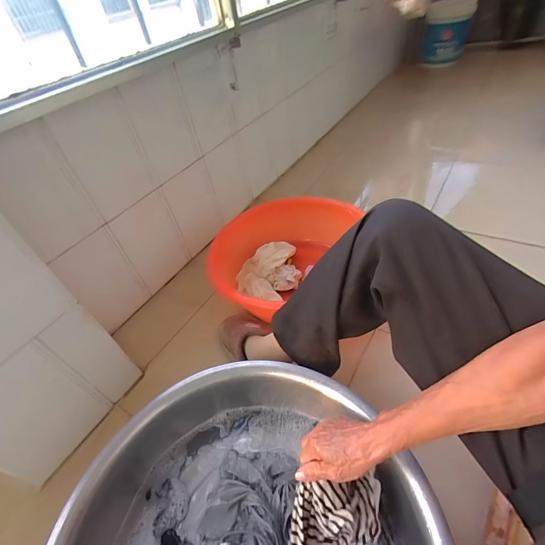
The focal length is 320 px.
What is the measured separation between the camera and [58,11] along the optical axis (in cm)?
68.6

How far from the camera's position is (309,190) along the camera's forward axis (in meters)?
1.643

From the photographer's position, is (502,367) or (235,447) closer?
(502,367)

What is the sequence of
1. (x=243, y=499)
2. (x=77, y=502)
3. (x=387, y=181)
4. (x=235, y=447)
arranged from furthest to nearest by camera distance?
(x=387, y=181)
(x=235, y=447)
(x=243, y=499)
(x=77, y=502)

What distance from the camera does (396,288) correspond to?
442mm

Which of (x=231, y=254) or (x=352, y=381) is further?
(x=231, y=254)

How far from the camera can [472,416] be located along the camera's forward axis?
369 mm

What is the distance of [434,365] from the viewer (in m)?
0.433

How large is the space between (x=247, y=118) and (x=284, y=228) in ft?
1.691

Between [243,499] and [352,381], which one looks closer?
[243,499]

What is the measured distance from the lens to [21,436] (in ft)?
2.037

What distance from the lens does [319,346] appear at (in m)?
0.616

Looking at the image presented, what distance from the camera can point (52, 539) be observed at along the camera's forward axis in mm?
472

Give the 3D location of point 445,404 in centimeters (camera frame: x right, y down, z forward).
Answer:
(20.7, 15.8, 38.1)

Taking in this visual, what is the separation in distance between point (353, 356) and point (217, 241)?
0.557 metres

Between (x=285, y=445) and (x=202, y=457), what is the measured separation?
0.166m

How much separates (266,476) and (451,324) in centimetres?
43.3

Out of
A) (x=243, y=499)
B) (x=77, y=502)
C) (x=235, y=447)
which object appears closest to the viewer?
(x=77, y=502)

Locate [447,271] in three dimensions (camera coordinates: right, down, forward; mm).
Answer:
(227, -1, 411)

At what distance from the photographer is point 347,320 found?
56.1 cm

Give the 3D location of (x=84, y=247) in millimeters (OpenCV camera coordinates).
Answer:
(-463, -61, 783)

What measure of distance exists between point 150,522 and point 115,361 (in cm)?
35.4

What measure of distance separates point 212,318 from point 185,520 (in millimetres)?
494
